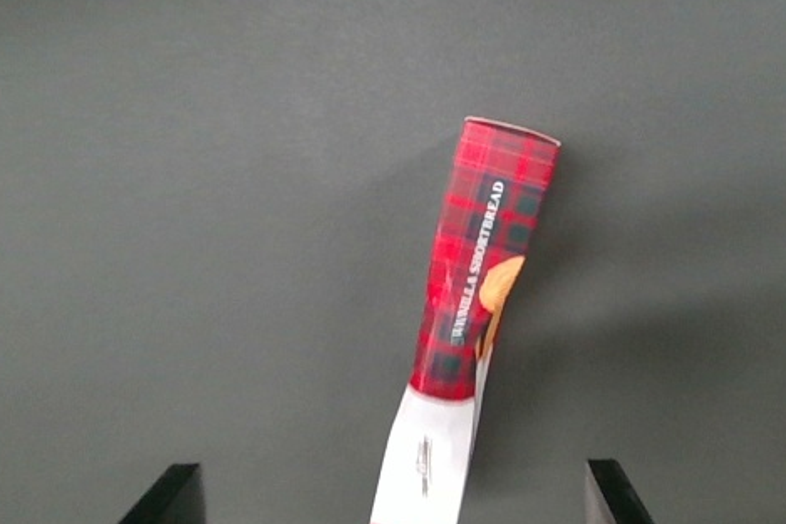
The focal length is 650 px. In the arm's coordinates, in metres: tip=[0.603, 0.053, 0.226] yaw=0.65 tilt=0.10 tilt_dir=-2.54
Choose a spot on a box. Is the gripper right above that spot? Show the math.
Box: pixel (476, 290)
Where the gripper would land: (435, 335)
Offset right in the picture ≈ 0.018 m
Offset up in the picture ≈ 0.020 m
Picture right, in the arm's axes = (cos(yaw), sin(yaw)) = (cos(0.65), sin(0.65)) = (0.796, 0.605)
Picture up, in the arm's axes = (-sin(yaw), cos(yaw)) = (-0.605, 0.796)
Move = offset right * picture right + offset up * picture up = 0.018 * (0.796, 0.605) + 0.020 * (-0.605, 0.796) = (0.002, 0.027) m
Target = tip + move = (0.603, 0.053) + (0.002, 0.027) = (0.605, 0.080) m
Length of the move = sqrt(0.002^2 + 0.027^2) = 0.027 m
Lined up (within 0.02 m)? 0.027 >= 0.02, so no
